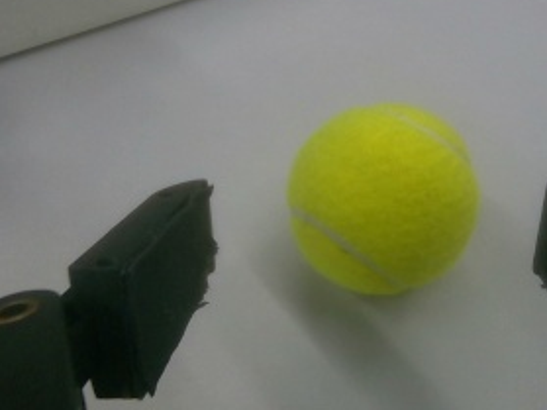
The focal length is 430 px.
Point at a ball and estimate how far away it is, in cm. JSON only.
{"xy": [383, 197], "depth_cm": 12.7}
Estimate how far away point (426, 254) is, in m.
0.13
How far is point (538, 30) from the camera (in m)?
0.30
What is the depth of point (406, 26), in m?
0.30
